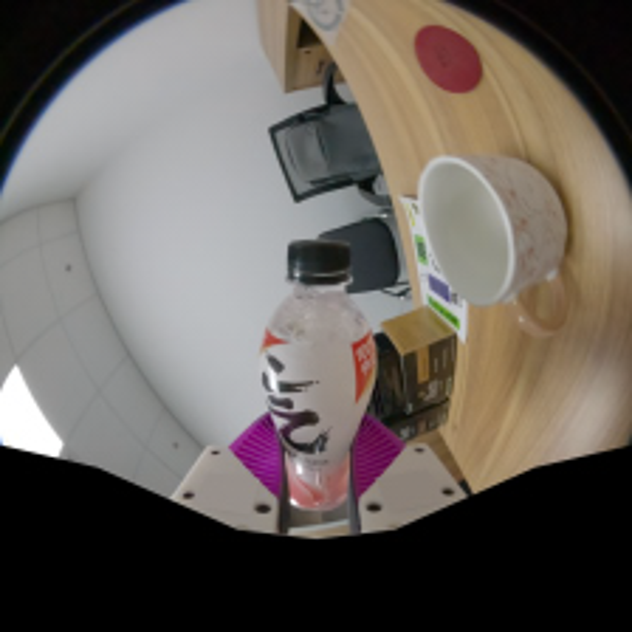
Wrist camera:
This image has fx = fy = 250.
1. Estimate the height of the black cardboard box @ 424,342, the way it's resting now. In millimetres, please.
Approximately 93 millimetres.
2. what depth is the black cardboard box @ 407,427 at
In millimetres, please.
Approximately 420 millimetres.
